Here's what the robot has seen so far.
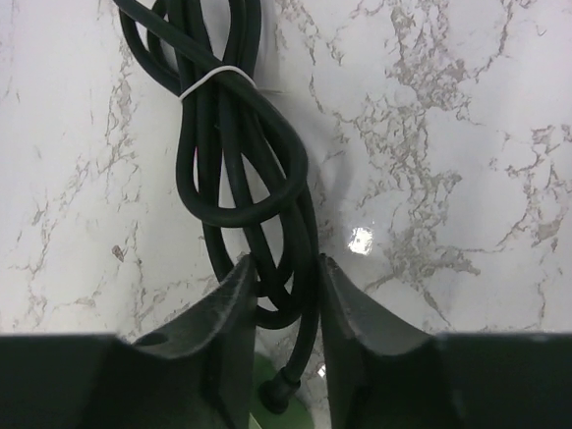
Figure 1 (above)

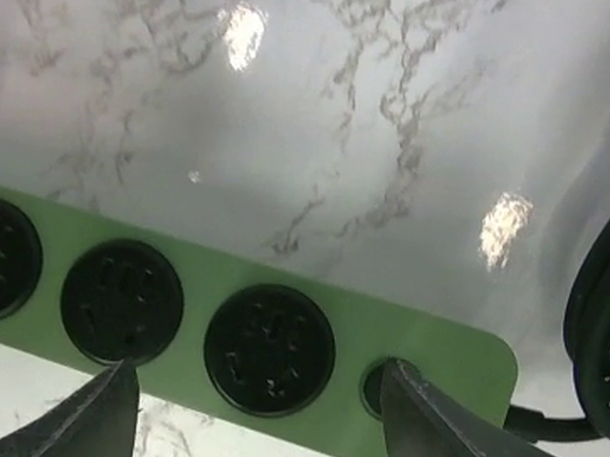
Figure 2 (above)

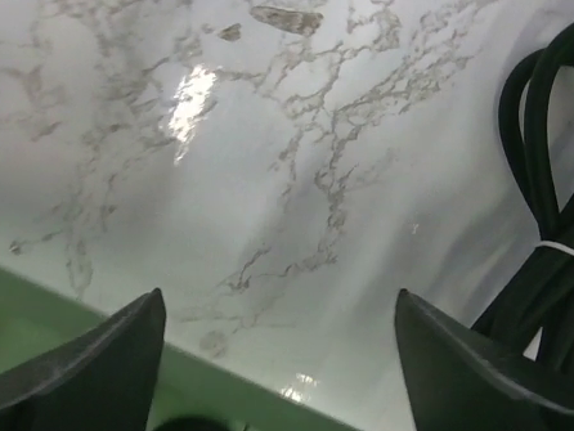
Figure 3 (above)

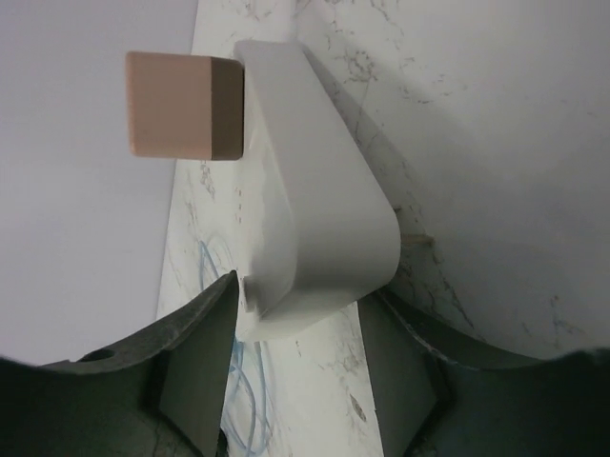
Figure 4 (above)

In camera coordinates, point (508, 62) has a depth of 95 millimeters.
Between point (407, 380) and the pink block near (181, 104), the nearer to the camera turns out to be point (407, 380).
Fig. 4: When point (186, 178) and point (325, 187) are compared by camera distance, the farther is point (186, 178).
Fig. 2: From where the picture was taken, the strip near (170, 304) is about 182 millimeters away.
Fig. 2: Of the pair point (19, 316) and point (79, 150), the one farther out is point (79, 150).
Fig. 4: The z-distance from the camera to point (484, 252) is 105 millimeters.
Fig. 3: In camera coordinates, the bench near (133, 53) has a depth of 194 millimeters.
